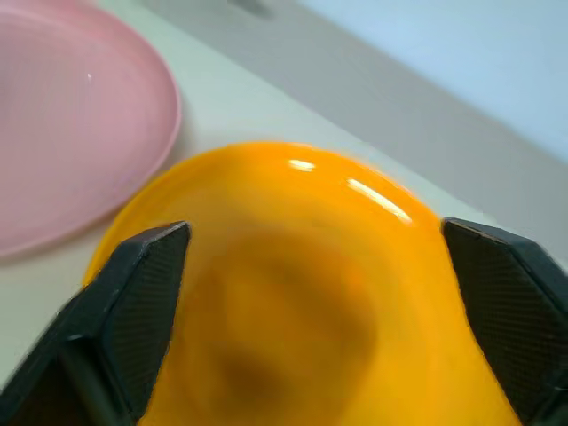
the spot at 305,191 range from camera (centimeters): 21.3
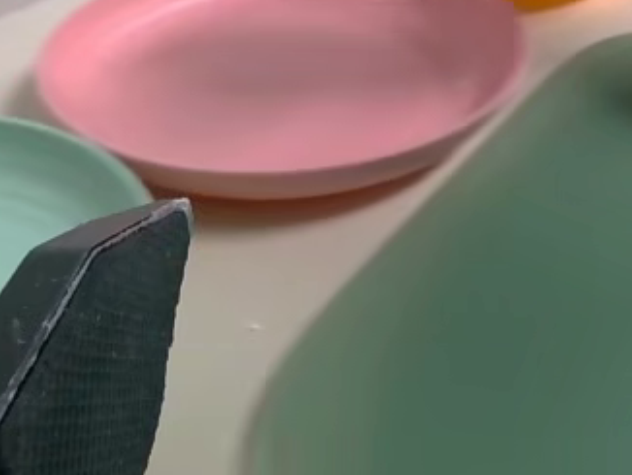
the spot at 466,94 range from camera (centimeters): 30.0
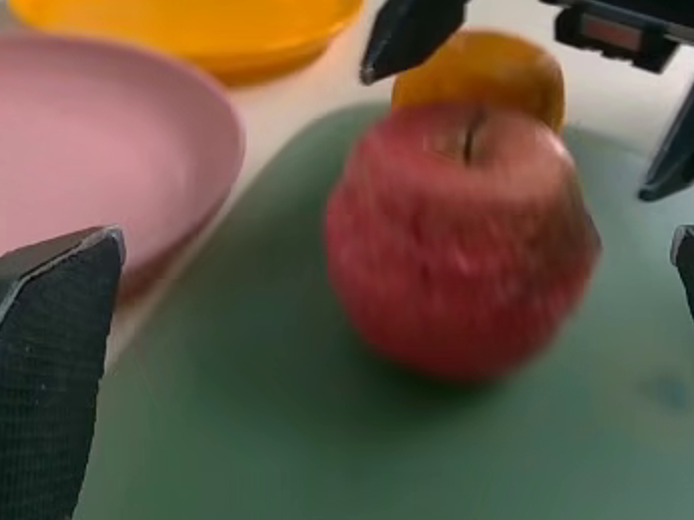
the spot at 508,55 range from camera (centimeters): 28.5
